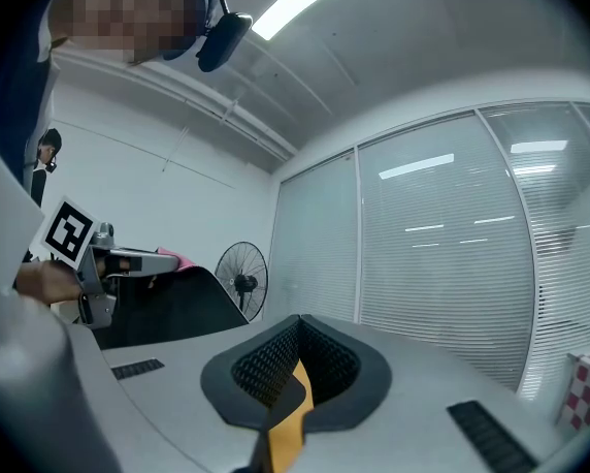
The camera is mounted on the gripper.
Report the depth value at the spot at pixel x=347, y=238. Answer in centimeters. 114.8 cm.
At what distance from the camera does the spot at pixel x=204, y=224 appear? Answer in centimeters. 152.3 cm.
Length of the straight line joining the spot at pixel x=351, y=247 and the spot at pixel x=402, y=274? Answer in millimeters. 406 mm.
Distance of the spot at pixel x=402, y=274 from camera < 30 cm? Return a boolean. False
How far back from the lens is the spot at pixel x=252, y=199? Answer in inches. 76.1 in.
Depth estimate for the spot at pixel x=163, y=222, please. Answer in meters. 1.255 m.
